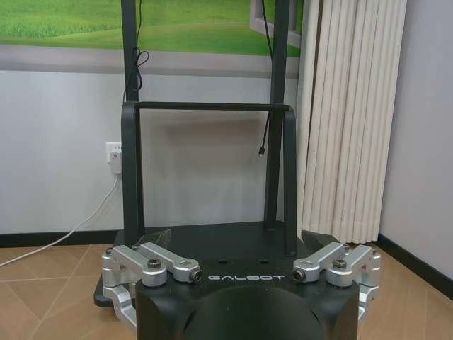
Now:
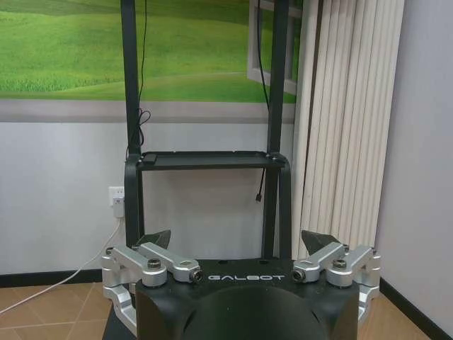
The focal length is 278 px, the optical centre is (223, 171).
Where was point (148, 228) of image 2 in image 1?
[146, 190]
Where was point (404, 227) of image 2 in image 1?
[414, 181]
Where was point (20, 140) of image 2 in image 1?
[13, 89]
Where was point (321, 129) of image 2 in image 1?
[327, 79]
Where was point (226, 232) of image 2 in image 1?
[227, 194]
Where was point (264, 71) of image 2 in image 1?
[267, 21]
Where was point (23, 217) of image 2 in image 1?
[17, 172]
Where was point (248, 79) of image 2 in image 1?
[250, 30]
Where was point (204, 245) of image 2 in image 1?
[204, 207]
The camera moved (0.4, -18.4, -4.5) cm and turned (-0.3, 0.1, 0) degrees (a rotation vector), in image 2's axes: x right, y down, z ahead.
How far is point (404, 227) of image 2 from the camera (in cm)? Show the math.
Match in image 1: (414, 181)
Lens distortion: small
Without the rotation = (414, 181) rotated by (0.3, -0.1, 0) degrees = (413, 180)
Parallax in y = 180 - 227 = -47 px
Pixels from centre = 180 - 171 = 9 px
Depth = (focal length × move down - pixels from centre × move ahead) / parallax = (278 × (-18.4) - 9 × (-4.5)) / (-47) = (-5115.2 - (-40.5)) / (-47) = -5074.7 / (-47) = 108.0 cm
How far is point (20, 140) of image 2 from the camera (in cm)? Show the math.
Match in image 1: (13, 89)
Lens distortion: small
Without the rotation = (13, 89) rotated by (0.3, -0.1, 0) degrees = (12, 87)
Parallax in y = 87 - 140 = -53 px
Pixels from centre = 87 - 171 = -84 px
Depth = (focal length × move down - pixels from centre × move ahead) / parallax = (278 × (-18.4) - (-84) × (-4.5)) / (-53) = (-5115.2 - 378) / (-53) = -5493.2 / (-53) = 103.6 cm
